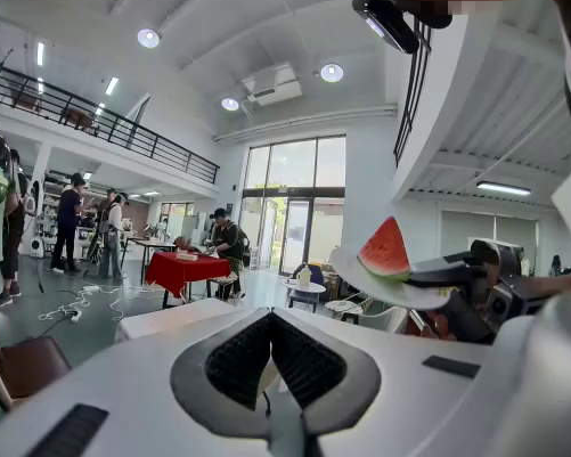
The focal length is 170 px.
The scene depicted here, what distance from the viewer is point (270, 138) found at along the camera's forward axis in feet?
17.643

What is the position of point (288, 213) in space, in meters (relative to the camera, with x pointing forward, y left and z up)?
(5.211, -0.107, 0.447)

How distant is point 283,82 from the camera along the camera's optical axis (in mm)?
3741

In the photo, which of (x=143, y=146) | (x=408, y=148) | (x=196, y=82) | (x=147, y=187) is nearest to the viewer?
(x=408, y=148)

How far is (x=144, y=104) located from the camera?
350.7 centimetres

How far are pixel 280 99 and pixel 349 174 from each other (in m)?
2.942

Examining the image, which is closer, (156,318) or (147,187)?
(156,318)

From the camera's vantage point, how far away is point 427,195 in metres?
3.550

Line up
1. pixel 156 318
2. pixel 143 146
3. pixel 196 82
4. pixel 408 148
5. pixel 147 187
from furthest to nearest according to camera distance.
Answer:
pixel 147 187, pixel 196 82, pixel 143 146, pixel 408 148, pixel 156 318

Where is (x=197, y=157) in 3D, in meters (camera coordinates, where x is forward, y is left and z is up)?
(5.257, 3.009, 2.461)

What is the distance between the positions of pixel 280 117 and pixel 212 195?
11.696 ft

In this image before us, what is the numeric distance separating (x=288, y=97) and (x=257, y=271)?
205.70 inches

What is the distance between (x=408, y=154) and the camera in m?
2.312

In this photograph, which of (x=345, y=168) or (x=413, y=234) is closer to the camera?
(x=413, y=234)

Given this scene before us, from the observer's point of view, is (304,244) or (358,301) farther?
(304,244)

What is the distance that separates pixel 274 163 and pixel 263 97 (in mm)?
2099

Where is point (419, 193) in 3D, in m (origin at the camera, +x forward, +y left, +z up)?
(3.612, -3.250, 0.822)

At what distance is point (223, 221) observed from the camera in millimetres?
2485

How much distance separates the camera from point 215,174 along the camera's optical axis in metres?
6.067

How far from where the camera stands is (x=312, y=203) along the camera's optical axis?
4921 millimetres

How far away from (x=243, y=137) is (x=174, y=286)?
18.197 feet

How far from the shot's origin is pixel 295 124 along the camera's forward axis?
485.1 centimetres

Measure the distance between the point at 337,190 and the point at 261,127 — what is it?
3157 millimetres
